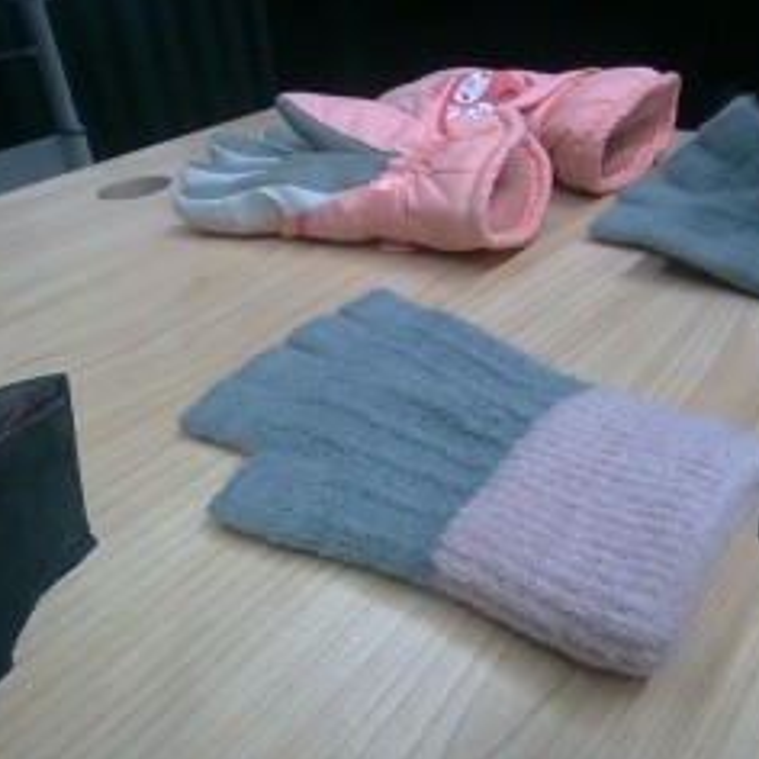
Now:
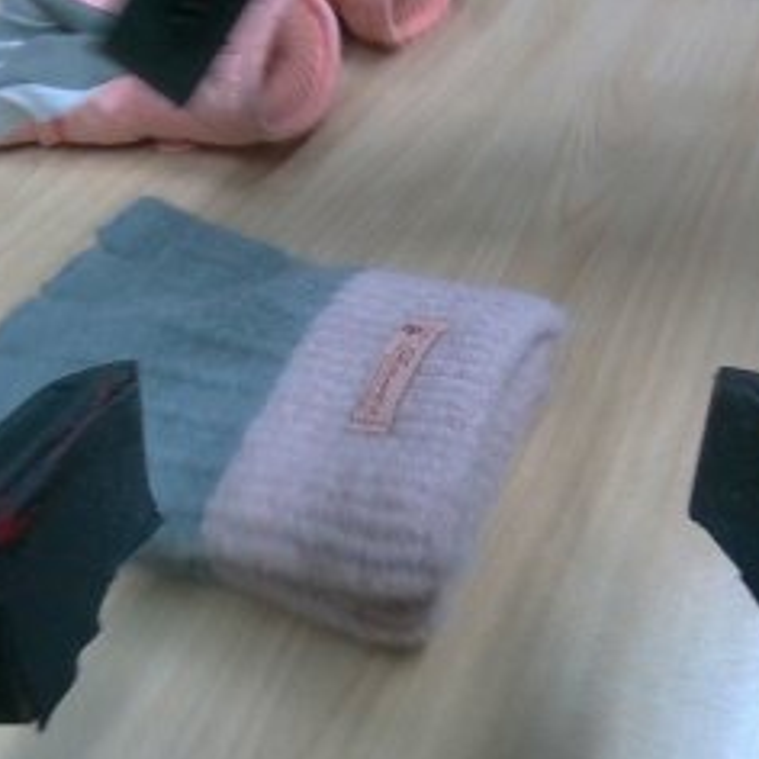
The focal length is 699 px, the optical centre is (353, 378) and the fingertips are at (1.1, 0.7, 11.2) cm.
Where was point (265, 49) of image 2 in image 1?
[497, 172]
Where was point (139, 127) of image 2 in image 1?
[371, 227]
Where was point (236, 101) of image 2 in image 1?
[465, 209]
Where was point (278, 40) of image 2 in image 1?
[503, 170]
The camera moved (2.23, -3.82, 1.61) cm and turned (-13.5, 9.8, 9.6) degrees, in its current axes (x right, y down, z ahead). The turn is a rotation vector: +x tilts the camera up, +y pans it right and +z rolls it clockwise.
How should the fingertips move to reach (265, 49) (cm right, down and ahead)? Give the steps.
In image 1: (497, 172)
Lens distortion: small
Without the rotation = (497, 172) rotated by (13.5, -9.8, -9.6) degrees = (330, -32)
Shift in y = -32 − 49 = -81 px
Pixels from centre = -32 − 378 = -410 px
Depth = (focal length × move down − pixels from centre × move ahead) / shift = (699 × (-3.82) − (-410) × 1.61) / (-81) = (-2670.18 − (-660.1)) / (-81) = -2010.08 / (-81) = 24.8 cm
Right of the camera = (x − centre x) × depth / focal length = (265 − 353) × 24.8 / 699 = -3.1 cm
Down from the camera = (y − centre y) × depth / focal length = (49 − 378) × 24.8 / 699 = -11.7 cm
Offset = (right, down, depth) − fingertips = (-3.1, -11.7, 24.8) − (1.1, 0.7, 11.2) = (-4.2, -12.4, 13.6) cm
Would the fingertips close on that exact spot? no
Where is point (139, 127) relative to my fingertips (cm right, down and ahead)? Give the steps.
In image 1: (371, 227)
Lens distortion: small
Without the rotation = (371, 227) rotated by (13.5, -9.8, -9.6) degrees = (204, 48)
Shift in y = 48 − 127 = -79 px
Pixels from centre = 48 − 378 = -330 px
Depth = (focal length × move down − pixels from centre × move ahead) / shift = (699 × (-3.82) − (-330) × 1.61) / (-79) = (-2670.18 − (-531.3)) / (-79) = -2138.88 / (-79) = 27.1 cm
Right of the camera = (x − centre x) × depth / focal length = (139 − 353) × 27.1 / 699 = -8.3 cm
Down from the camera = (y − centre y) × depth / focal length = (127 − 378) × 27.1 / 699 = -9.7 cm
Offset = (right, down, depth) − fingertips = (-8.3, -9.7, 27.1) − (1.1, 0.7, 11.2) = (-9.4, -10.4, 15.9) cm
Would the fingertips close on that exact spot? no
